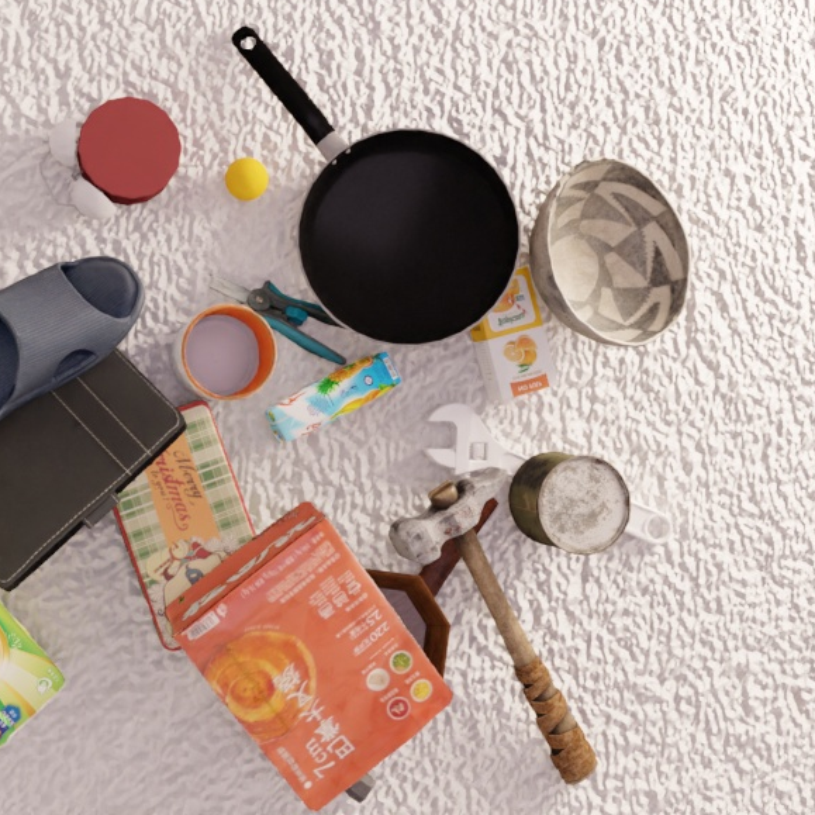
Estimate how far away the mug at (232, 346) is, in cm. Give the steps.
Opposite edges: (176, 352), (276, 352)
True span ≈ 8.9 cm
Span in pixels = 276 - 176 = 100 px
Focal length ≈ 1290 px
Distance = focal length · true span / span in pixels = 1290 · 8.9 / 100 = 114.8 cm
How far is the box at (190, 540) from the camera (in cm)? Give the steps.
Opposite edges: (201, 402), (173, 650)
True span ≈ 22.4 cm
Span in pixels = √((201 - 173)² + (650 - 402)²) = 250 px
Distance = focal length · true span / span in pixels = 1290 · 22.4 / 250 = 115.6 cm
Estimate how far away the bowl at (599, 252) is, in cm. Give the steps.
Opposite edges: (610, 159), (610, 344)
True span ≈ 17.6 cm
Span in pixels = 344 - 159 = 185 px
Distance = focal length · true span / span in pixels = 1290 · 17.6 / 185 = 122.7 cm
